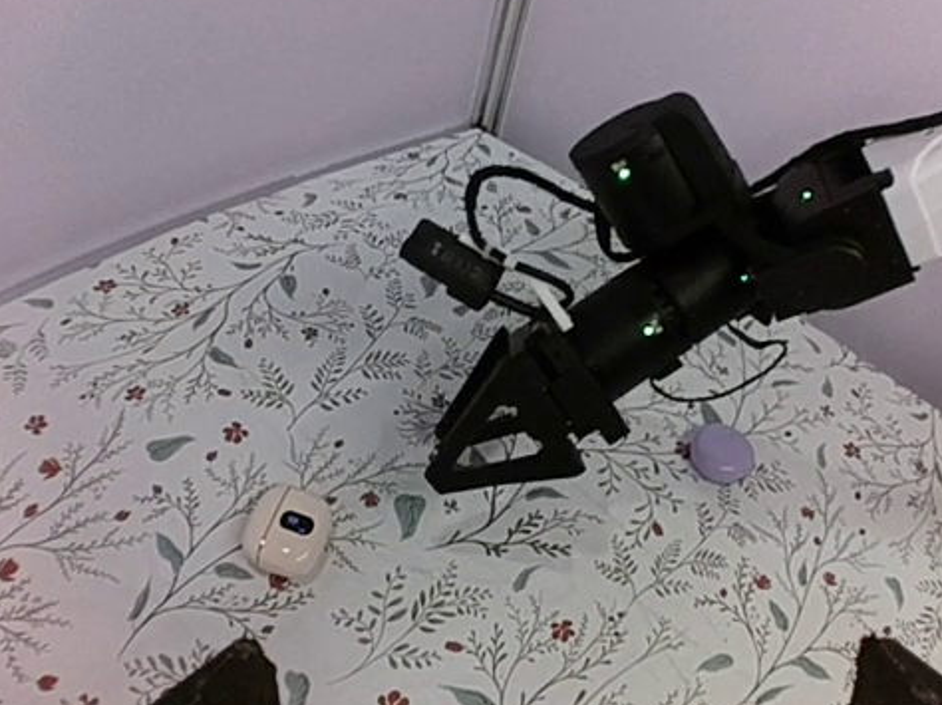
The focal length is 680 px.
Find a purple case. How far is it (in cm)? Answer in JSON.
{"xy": [722, 451], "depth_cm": 47.4}
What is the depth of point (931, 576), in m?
0.448
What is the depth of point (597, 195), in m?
0.325
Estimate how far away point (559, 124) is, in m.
0.820
